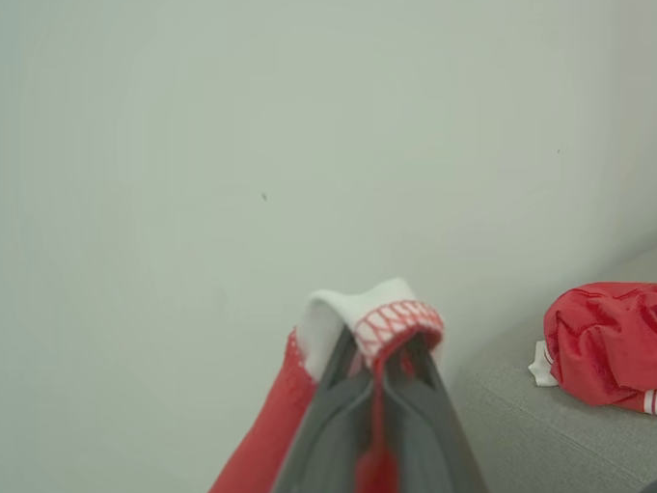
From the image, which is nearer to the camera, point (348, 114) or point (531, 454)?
point (531, 454)

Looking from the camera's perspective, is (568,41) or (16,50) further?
(568,41)

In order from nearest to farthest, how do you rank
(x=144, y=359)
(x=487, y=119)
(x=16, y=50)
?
1. (x=16, y=50)
2. (x=144, y=359)
3. (x=487, y=119)

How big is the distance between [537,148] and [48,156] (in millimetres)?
722

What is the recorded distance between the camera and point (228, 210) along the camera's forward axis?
576 mm

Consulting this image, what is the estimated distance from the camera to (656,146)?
3.255ft

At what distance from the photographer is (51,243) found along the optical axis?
0.496 m

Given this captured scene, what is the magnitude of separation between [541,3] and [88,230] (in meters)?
0.731

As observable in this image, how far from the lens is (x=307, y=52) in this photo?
1.917ft

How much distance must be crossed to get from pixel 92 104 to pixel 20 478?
16.12 inches

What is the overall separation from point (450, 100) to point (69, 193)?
510mm

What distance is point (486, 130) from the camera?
29.25 inches

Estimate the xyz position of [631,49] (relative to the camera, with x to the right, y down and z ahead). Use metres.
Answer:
(0.586, -0.384, 0.875)

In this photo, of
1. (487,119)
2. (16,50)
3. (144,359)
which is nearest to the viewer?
(16,50)

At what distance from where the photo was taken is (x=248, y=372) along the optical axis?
623 millimetres

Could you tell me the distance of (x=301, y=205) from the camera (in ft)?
2.028

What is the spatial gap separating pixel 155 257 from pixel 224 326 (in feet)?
0.393

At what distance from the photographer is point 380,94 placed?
64.3 centimetres

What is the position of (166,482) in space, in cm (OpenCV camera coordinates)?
(-21.0, 30.6, 59.2)

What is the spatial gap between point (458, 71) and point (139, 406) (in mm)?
627

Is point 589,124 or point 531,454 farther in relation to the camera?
point 589,124

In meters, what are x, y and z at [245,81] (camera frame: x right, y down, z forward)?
(-0.090, -0.185, 0.558)

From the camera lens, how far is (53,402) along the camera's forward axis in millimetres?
517
